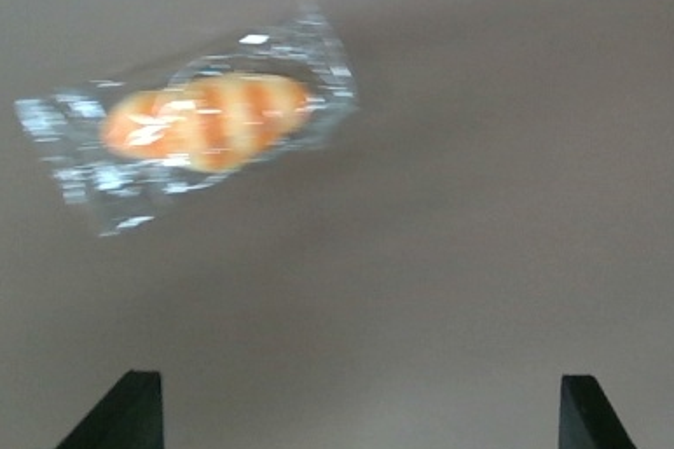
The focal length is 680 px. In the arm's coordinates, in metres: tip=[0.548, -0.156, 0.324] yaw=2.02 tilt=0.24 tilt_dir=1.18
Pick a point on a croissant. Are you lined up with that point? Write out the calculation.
Croissant: pixel (210, 124)
Going straight down, the gripper lands at: (310, 54)
Offset right in the image ~ -0.067 m
Offset up in the image ~ -0.036 m
Image right, in the arm's axes = (cos(yaw), sin(yaw)) = (cos(2.02), sin(2.02)) = (-0.434, 0.901)
Image up, in the arm's axes = (-sin(yaw), cos(yaw)) = (-0.901, -0.434)
Move = offset right * image right + offset up * image up = -0.067 * (-0.434, 0.901) + (-0.036) * (-0.901, -0.434) = (0.062, -0.045) m
Goal = tip + move = (0.548, -0.156) + (0.062, -0.045) = (0.610, -0.201) m
Length of the move = sqrt(0.062**2 + (-0.045)**2) = 0.077 m
Lined up (within 0.02 m)? 0.077 >= 0.02, so no
